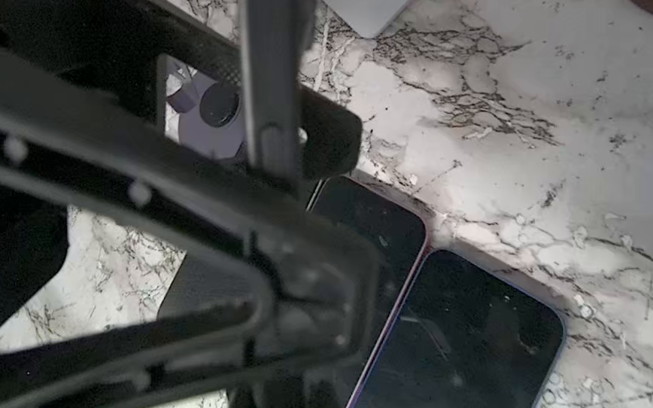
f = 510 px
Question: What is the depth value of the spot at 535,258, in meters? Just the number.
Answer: 0.271

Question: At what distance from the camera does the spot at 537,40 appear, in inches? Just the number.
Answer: 11.4

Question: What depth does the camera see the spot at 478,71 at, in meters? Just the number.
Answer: 0.300

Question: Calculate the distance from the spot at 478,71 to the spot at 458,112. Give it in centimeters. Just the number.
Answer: 2.6

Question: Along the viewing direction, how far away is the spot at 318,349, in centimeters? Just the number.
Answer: 7.2

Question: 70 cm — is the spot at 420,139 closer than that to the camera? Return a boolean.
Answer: True

